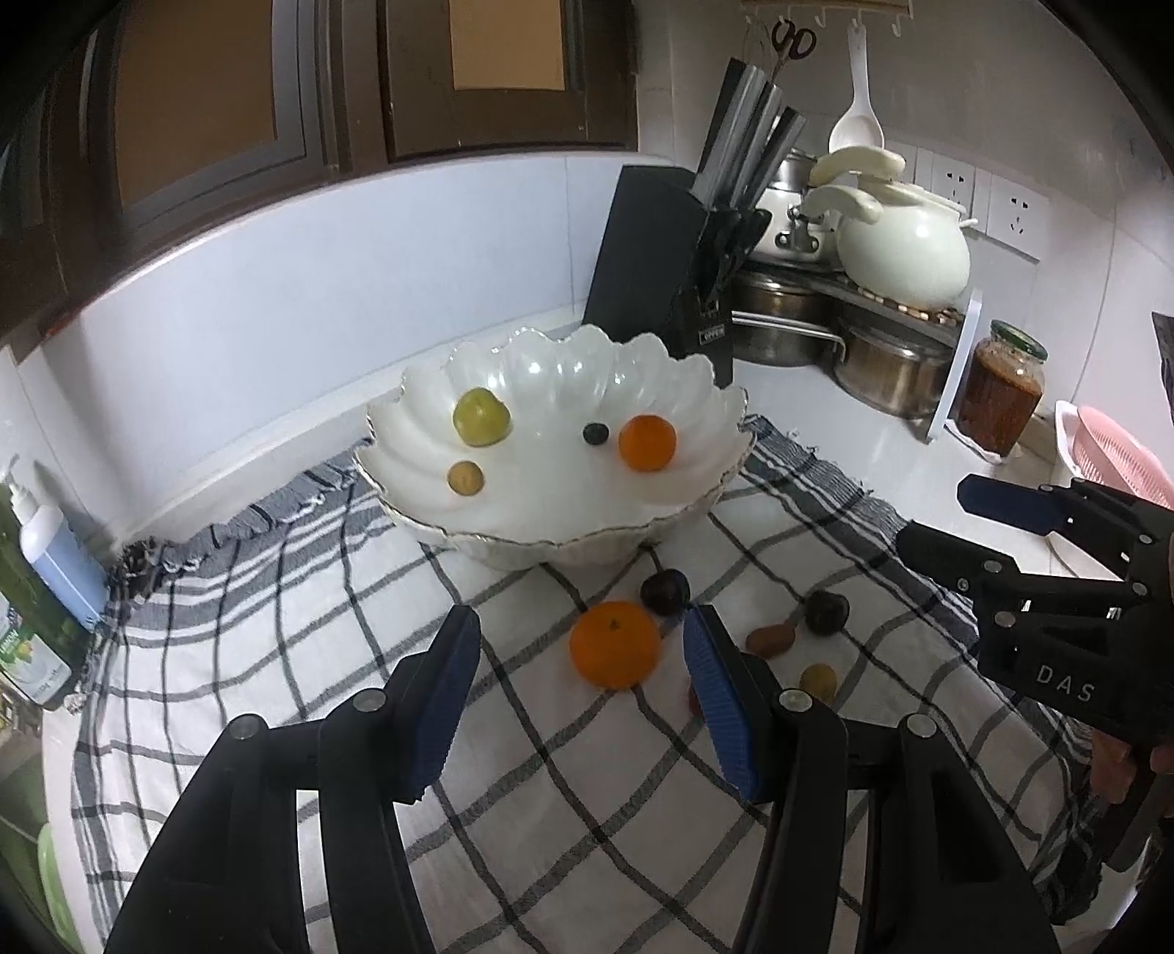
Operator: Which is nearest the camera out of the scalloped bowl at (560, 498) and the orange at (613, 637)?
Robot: orange
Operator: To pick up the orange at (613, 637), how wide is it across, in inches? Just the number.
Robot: 1.8
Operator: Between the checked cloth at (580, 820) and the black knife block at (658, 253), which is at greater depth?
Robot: black knife block
